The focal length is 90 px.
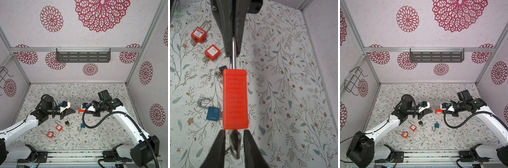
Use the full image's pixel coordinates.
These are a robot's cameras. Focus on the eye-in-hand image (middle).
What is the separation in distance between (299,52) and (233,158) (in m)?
0.535

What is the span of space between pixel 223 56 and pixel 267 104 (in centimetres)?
24.3

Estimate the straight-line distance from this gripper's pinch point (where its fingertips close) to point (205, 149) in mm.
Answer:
233

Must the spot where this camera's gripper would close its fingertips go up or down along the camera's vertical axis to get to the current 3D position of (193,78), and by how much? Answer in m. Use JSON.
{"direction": "up", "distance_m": 0.064}

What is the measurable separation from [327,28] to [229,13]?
0.691 metres

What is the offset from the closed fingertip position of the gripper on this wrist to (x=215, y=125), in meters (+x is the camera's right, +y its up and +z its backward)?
(-0.101, -0.073, -0.184)

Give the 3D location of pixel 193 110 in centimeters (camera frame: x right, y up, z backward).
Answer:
(-18.4, -7.6, -26.1)

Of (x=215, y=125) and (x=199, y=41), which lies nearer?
(x=215, y=125)

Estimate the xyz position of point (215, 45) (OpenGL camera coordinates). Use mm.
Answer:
(-153, 143, -350)

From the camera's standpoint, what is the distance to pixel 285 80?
449mm

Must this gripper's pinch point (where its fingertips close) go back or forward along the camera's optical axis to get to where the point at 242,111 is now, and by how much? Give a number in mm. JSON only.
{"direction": "back", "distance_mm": 17}

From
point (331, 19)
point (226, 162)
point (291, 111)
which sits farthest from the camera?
point (331, 19)

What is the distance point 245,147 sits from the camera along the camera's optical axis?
0.272ft

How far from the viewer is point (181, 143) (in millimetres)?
228

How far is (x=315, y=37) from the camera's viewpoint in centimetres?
64.5

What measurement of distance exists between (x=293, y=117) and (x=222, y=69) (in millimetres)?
327

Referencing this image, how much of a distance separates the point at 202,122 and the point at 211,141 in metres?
0.059

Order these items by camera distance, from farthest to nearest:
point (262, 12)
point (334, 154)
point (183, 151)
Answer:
point (262, 12) > point (334, 154) > point (183, 151)

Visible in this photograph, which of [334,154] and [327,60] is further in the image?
[327,60]

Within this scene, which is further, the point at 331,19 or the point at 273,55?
the point at 331,19

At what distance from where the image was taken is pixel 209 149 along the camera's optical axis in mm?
255

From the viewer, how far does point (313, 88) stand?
1.670ft

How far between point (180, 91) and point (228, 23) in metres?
0.278

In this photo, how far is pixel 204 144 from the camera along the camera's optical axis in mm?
252

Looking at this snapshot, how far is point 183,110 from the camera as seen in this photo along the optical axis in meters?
0.248

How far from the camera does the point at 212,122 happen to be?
27.7 cm

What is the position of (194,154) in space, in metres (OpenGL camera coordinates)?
(-0.162, -0.181, -0.236)
